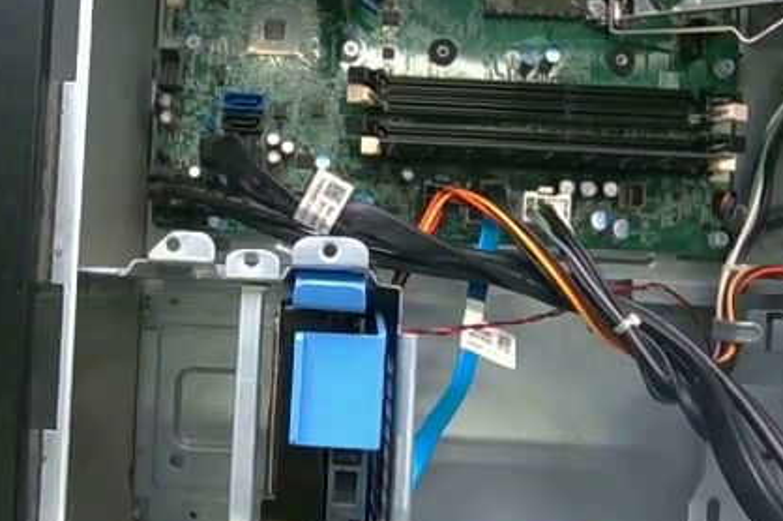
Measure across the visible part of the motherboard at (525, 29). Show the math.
Actual size ≈ 24.1 cm
Edge pixels: (162, 18), (735, 36)
Size in pixels = √((735 − 162)² + (36 − 18)²) = 573 px
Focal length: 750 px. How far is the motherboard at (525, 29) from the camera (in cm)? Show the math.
Distance from the camera = focal length × actual size / size in pixels = 750 × 24.1 / 573 = 31.5 cm
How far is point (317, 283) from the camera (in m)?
0.168
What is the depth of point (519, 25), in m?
0.314
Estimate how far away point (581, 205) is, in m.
0.307
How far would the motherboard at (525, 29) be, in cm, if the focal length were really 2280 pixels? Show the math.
Distance from the camera = focal length × actual size / size in pixels = 2280 × 24.1 / 573 = 95.9 cm
